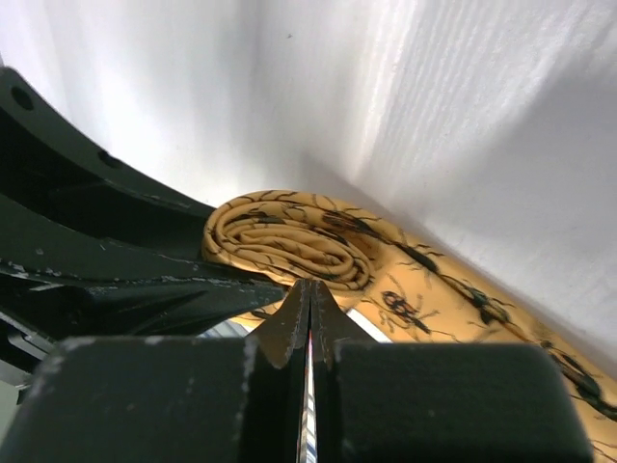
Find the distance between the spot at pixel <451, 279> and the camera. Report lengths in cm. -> Around 15.7 cm.
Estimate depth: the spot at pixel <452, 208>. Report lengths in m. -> 0.150 m.
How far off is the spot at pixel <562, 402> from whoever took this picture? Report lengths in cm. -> About 3.0 cm.
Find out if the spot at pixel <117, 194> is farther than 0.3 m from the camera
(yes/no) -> No
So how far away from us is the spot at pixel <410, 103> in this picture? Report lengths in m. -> 0.142 m.
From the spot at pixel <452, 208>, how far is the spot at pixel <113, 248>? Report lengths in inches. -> I get 5.1 in.
